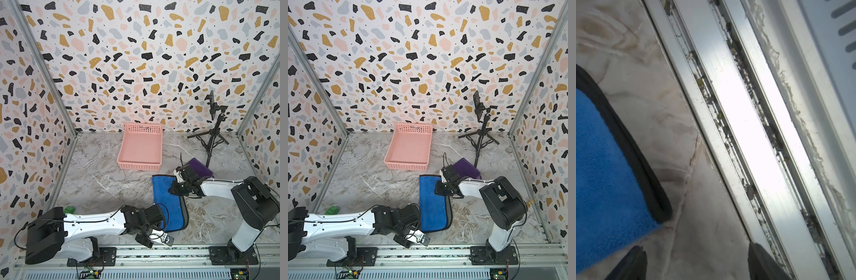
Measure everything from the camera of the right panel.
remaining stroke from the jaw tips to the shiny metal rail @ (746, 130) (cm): 5.7
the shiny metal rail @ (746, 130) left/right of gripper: right
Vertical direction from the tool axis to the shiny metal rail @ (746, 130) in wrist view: up
